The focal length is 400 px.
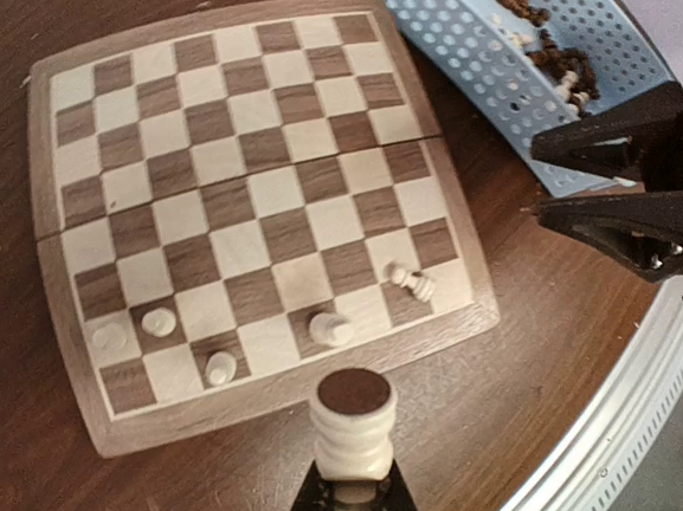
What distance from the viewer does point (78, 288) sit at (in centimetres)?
20.8

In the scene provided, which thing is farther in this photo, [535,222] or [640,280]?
[640,280]

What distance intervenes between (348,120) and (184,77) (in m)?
0.12

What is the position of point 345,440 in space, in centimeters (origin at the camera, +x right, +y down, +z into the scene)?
(0.1, 3.4, 6.8)

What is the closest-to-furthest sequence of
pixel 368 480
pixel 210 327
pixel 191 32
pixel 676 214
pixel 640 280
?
pixel 368 480 → pixel 676 214 → pixel 210 327 → pixel 191 32 → pixel 640 280

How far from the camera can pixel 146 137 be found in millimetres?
230

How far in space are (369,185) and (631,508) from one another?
0.45m

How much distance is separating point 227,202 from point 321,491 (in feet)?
0.63

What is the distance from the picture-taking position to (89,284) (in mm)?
210

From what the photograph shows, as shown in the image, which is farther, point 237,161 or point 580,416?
point 580,416

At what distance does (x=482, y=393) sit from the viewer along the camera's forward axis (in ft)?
0.92

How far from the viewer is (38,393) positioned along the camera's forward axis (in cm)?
21.1

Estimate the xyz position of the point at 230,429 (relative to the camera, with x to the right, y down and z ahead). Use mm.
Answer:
(-74, 115, 239)

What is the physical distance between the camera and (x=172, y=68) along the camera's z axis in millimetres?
241

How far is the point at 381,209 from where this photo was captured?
257 mm

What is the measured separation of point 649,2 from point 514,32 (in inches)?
15.03

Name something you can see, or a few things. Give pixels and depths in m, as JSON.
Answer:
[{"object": "board", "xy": [256, 399], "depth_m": 0.224}]

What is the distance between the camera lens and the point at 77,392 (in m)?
0.20
